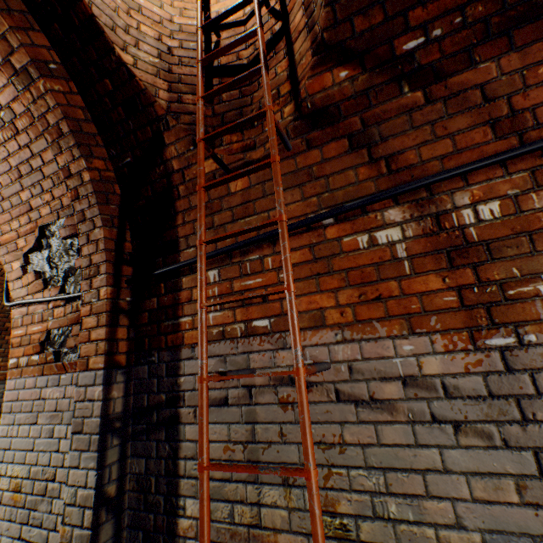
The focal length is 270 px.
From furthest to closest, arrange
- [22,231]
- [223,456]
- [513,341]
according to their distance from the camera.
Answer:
[22,231], [223,456], [513,341]

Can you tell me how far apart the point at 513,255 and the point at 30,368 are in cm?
351

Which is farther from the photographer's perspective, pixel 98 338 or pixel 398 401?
pixel 98 338

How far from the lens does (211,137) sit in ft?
4.92

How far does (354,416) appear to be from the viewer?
130 cm

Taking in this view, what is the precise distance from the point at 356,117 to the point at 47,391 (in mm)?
3021

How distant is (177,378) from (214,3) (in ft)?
9.83

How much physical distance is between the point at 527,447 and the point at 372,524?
0.70 meters

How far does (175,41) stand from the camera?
2090 millimetres

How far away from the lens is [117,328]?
1854mm

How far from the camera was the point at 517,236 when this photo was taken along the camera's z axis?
3.91ft

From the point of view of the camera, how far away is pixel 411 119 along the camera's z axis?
55.3 inches

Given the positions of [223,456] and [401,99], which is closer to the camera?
[401,99]

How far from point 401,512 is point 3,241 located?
3795mm

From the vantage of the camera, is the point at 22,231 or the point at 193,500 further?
the point at 22,231

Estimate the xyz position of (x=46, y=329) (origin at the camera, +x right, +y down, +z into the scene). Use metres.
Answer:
(-1.99, 0.51, 2.39)

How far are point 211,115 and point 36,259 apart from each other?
2.13 metres

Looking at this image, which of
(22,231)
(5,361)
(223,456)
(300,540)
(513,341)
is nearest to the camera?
(513,341)

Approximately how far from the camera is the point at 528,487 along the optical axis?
1.01 metres

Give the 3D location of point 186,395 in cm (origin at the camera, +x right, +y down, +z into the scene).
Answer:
(-53, 77, 169)

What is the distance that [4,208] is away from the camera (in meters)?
2.58

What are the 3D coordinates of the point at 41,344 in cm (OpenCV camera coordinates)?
(-197, 62, 232)

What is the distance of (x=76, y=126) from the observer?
6.19ft
